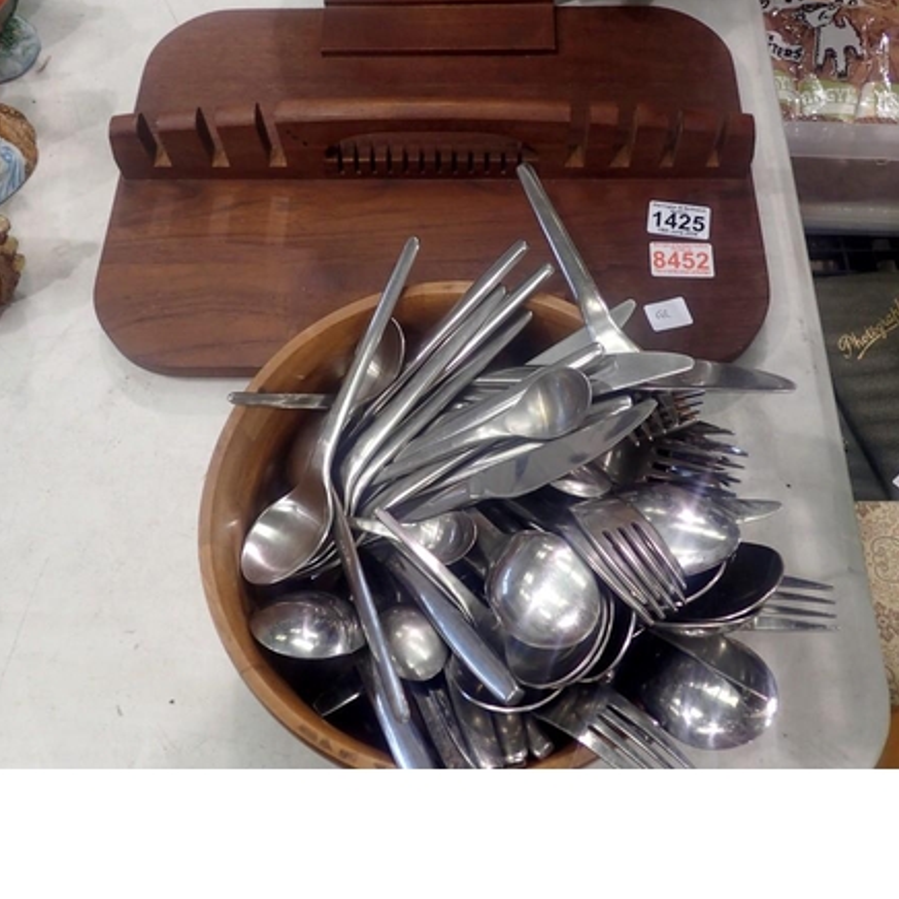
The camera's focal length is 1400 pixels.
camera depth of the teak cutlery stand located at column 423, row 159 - 88 centimetres
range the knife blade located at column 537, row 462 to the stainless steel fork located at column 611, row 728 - 13 centimetres
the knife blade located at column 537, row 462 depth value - 67 centimetres
